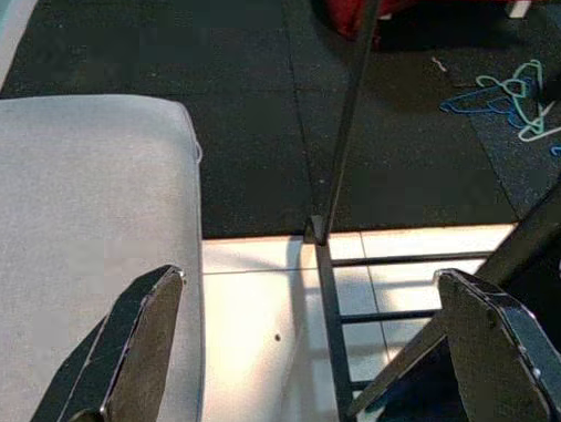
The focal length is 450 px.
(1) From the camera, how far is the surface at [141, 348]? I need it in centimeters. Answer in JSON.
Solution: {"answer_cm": 8.4}
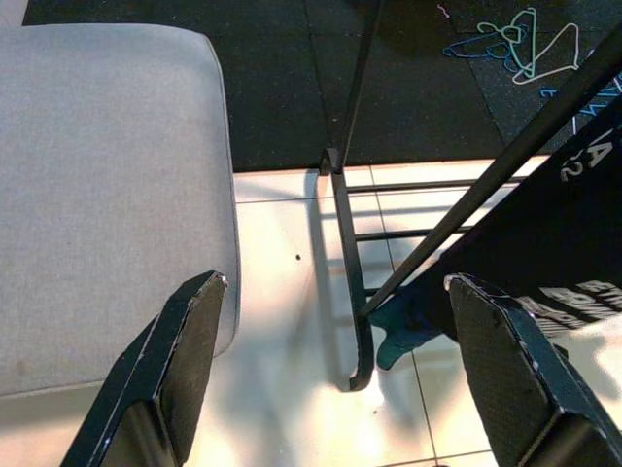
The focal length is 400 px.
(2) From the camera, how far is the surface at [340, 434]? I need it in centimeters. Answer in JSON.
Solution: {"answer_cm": 70.9}
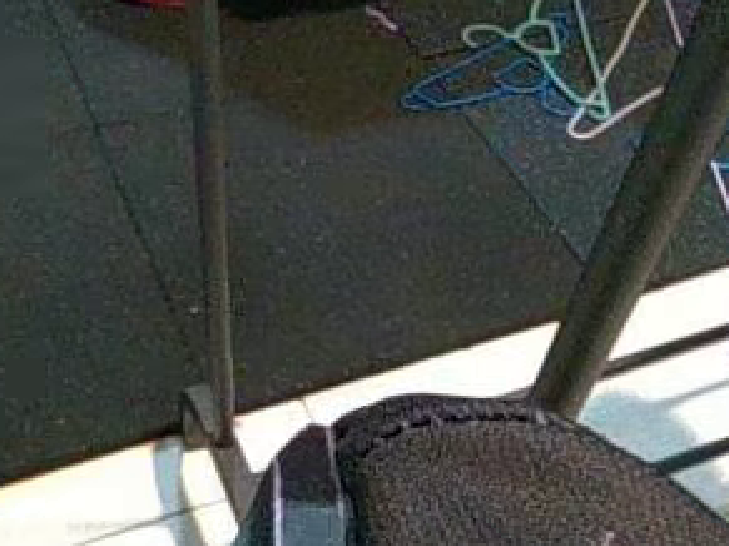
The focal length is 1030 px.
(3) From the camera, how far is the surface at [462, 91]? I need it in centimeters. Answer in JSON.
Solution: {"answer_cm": 140.6}
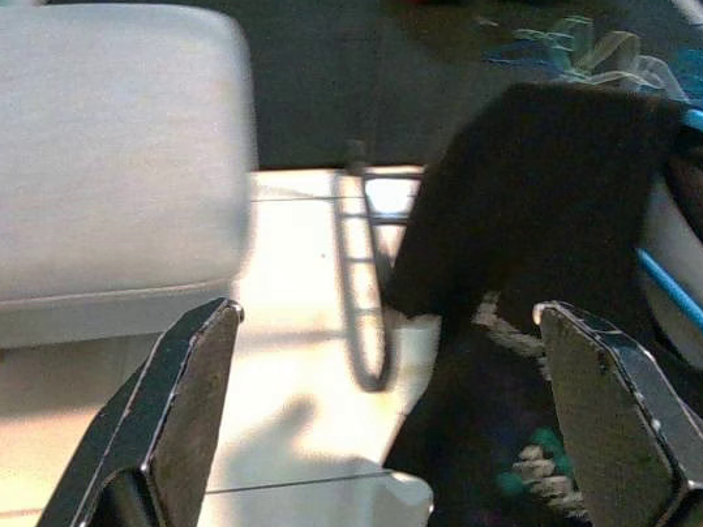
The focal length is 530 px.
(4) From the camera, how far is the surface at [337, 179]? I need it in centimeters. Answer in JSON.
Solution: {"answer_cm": 117.0}
